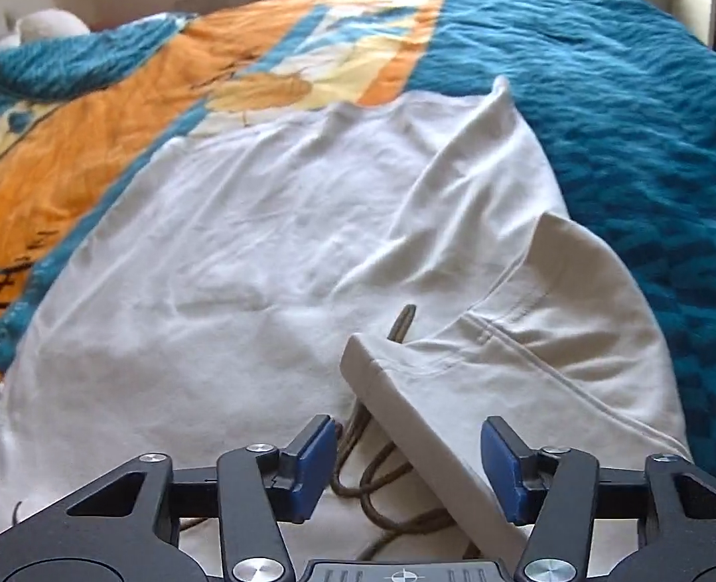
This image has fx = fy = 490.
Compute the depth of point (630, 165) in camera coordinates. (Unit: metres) I'd say 0.304m.
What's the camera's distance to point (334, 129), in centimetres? It's about 43.4cm away.
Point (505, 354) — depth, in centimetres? Somewhere near 21.4cm.
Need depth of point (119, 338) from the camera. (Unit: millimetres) 292mm or so.
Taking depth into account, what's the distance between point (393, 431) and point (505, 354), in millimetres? Best guess: 67mm.
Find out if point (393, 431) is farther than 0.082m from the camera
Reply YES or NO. YES
